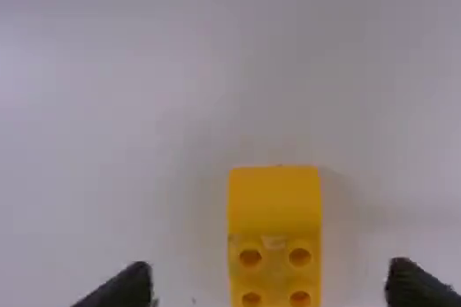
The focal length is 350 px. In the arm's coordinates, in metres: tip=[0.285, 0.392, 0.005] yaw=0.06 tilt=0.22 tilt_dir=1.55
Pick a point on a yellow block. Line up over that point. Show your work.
Yellow block: pixel (274, 202)
Spot straight below the gripper: (270, 256)
Offset right in the image ≈ 0.002 m
Offset up in the image ≈ 0.017 m
Image right, in the arm's axes = (cos(yaw), sin(yaw)) = (cos(0.06), sin(0.06)) = (0.998, 0.060)
Image up, in the arm's axes = (-sin(yaw), cos(yaw)) = (-0.060, 0.998)
Move = offset right × image right + offset up × image up = 0.002 × (0.998, 0.060) + 0.017 × (-0.060, 0.998) = (0.001, 0.017) m
Goal = tip + move = (0.285, 0.392) + (0.001, 0.017) = (0.286, 0.409) m
Length of the move = √(0.001² + 0.017²) = 0.017 m
Lined up already (within 0.02 m)? 0.017 < 0.02, so yes
